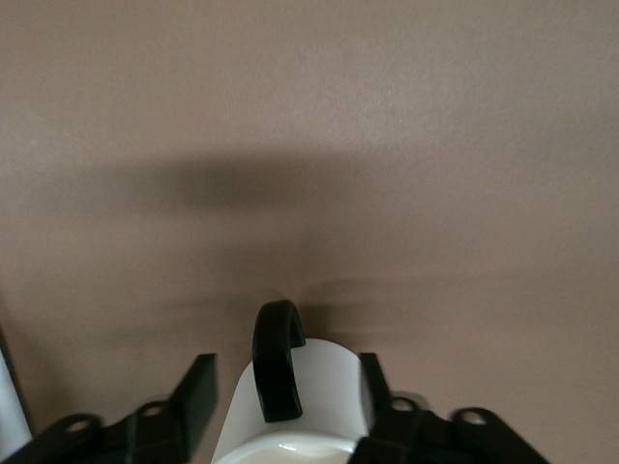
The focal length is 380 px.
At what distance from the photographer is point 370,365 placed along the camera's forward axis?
142 millimetres

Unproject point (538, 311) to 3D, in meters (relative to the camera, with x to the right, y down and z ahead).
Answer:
(0.136, 0.047, 0.223)

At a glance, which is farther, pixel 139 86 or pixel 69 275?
pixel 69 275

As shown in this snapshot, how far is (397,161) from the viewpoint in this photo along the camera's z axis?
20.4 centimetres

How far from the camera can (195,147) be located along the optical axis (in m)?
0.203

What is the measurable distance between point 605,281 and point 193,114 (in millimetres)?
254

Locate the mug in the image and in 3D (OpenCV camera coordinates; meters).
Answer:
(319, 396), at (0.003, 0.072, 0.164)

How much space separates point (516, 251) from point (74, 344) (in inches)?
10.66

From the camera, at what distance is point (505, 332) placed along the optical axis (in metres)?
0.226

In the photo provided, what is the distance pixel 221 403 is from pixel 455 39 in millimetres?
250

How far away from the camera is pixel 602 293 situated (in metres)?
0.220

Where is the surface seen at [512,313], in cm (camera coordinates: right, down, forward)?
(12.0, 4.8, 22.3)

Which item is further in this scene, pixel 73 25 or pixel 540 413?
pixel 540 413

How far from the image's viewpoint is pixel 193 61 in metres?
0.193

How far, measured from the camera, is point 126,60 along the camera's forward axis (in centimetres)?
19.3

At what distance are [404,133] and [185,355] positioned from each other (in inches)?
7.23

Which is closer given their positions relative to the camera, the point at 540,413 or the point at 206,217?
the point at 206,217

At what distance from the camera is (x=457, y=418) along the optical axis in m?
0.106
